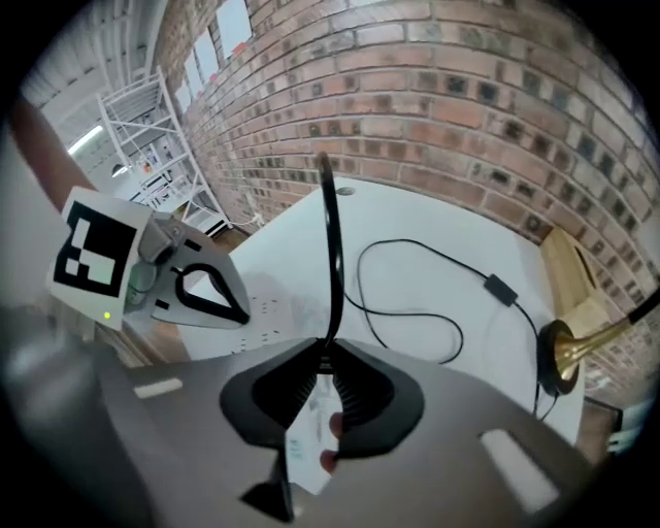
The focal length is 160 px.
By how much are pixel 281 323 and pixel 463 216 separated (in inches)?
18.37

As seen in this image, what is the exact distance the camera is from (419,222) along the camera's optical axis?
12.23 inches

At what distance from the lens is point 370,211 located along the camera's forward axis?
35.0 cm

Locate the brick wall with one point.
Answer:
[464,93]

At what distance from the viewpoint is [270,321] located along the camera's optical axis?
0.21 meters

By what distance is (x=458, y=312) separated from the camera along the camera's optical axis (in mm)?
179

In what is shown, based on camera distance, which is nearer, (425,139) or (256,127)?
(425,139)

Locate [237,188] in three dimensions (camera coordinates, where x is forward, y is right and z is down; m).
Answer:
(1.017, -0.683, -0.552)

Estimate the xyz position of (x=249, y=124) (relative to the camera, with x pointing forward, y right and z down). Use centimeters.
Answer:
(53.3, -36.5, -63.2)

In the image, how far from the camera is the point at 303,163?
550mm

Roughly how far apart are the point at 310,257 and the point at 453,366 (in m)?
0.27

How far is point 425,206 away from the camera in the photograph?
34.6 cm

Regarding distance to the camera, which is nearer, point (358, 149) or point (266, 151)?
point (358, 149)

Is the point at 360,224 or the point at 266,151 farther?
the point at 266,151

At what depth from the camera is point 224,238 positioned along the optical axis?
65.96 inches

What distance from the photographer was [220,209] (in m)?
1.58

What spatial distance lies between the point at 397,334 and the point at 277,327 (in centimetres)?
16.0

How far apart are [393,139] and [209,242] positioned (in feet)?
1.50
